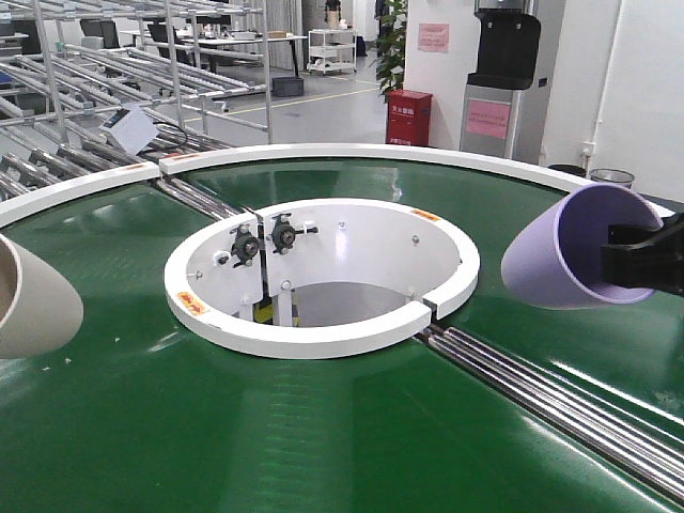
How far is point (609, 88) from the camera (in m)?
3.28
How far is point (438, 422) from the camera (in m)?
0.72
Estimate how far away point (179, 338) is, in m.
0.89
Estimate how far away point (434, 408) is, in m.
0.74
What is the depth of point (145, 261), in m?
1.14
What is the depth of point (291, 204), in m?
1.33
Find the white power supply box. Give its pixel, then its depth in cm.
(130, 126), 199.2 cm
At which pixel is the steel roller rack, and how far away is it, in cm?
(123, 99), 238.0 cm
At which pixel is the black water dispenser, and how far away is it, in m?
(507, 109), 3.314 m
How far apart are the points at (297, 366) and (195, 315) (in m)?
0.20
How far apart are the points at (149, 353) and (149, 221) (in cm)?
56.3
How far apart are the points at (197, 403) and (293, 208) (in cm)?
66.9
